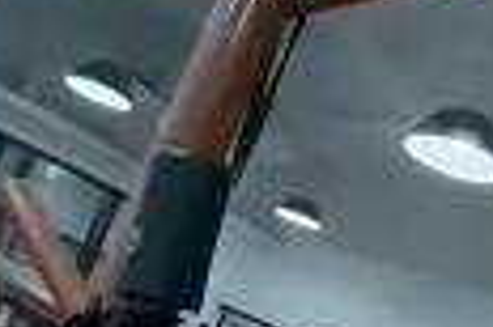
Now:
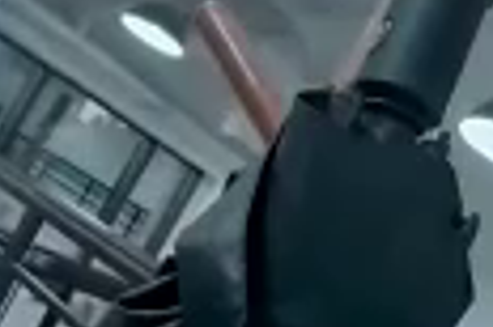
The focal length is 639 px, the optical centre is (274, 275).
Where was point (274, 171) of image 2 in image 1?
moved
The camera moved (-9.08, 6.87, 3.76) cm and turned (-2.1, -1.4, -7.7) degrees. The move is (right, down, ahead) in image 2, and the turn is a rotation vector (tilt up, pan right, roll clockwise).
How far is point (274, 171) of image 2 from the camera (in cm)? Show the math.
In image 1: it moved, so can't triangulate
Depth ≈ 19.9 cm
